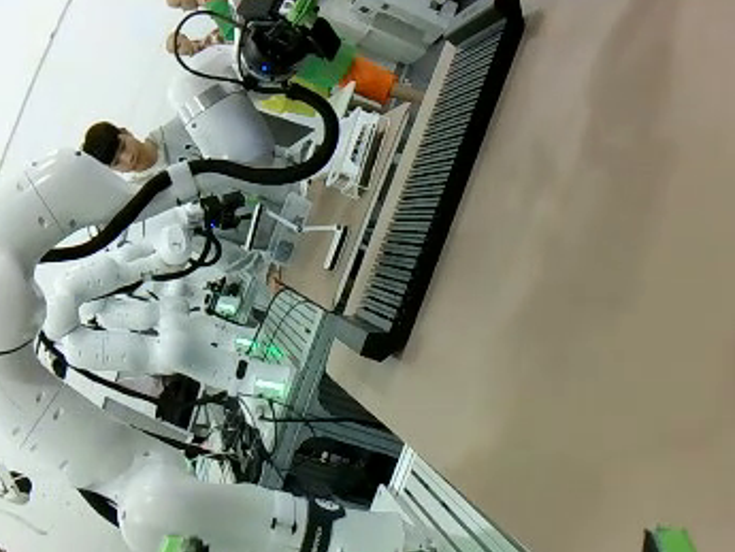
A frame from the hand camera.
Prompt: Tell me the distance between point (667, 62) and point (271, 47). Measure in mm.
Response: 477 millimeters

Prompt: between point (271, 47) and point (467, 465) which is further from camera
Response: Point (271, 47)

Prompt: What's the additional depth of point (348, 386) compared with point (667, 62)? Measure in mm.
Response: 500 millimeters

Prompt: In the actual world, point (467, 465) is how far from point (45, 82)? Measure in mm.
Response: 5290 millimeters

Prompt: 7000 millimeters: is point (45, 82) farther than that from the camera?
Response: Nope

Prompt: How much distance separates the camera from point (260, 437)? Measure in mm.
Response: 2175 millimeters

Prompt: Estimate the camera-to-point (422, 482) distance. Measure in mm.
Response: 1065 millimeters

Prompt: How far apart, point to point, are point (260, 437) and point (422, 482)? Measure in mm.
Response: 1189 millimeters

